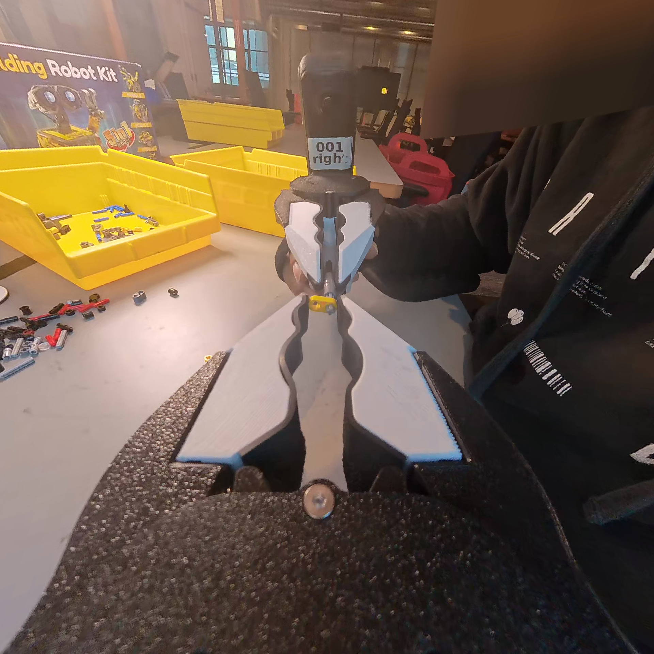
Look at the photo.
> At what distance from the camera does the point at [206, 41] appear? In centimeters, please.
The point at [206, 41] is at a depth of 263.4 cm.
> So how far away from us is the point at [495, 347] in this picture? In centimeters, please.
The camera is separated from the point at [495, 347] by 24.9 cm.
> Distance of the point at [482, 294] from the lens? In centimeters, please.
The point at [482, 294] appears at a camera distance of 41.2 cm.
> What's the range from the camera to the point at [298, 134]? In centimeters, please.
The z-distance from the camera to the point at [298, 134] is 127.6 cm.
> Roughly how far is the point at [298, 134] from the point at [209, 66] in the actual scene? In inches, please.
Between the point at [298, 134] and the point at [209, 66], the distance is 91.4 in.
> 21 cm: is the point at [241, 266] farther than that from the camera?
yes
